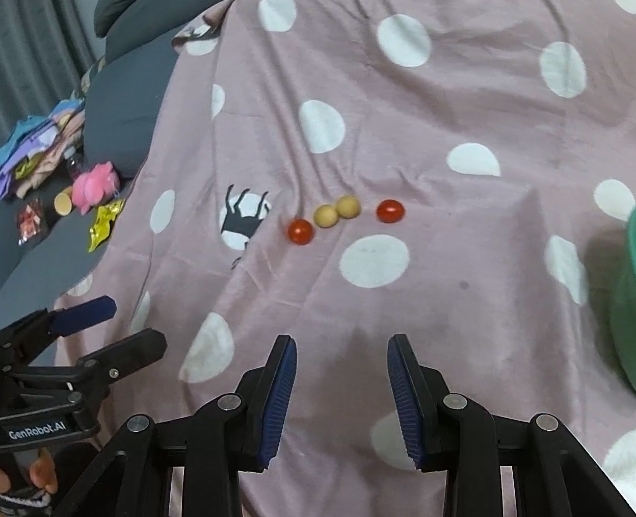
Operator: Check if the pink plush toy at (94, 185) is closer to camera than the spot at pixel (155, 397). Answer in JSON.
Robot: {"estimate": false}
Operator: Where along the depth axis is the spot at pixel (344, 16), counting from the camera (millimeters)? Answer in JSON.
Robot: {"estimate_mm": 313}
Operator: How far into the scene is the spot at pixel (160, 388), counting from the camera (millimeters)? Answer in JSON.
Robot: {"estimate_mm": 246}
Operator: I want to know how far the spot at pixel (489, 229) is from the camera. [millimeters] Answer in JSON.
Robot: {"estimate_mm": 281}
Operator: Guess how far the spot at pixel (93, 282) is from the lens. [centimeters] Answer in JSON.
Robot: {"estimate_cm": 38.3}
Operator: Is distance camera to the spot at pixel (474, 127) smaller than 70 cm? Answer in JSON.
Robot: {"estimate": true}
